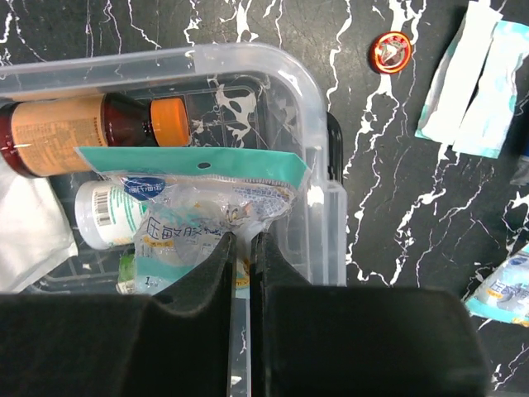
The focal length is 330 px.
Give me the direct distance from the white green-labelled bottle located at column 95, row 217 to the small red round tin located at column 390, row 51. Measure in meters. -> around 0.212 m
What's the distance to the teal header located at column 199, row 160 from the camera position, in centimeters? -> around 11.7 cm
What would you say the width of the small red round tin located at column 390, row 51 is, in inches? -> around 1.1 in
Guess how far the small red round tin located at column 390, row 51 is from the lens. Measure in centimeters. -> around 21.0 cm
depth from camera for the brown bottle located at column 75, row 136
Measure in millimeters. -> around 176 mm
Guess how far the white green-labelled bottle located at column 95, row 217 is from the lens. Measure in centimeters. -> around 19.3 cm
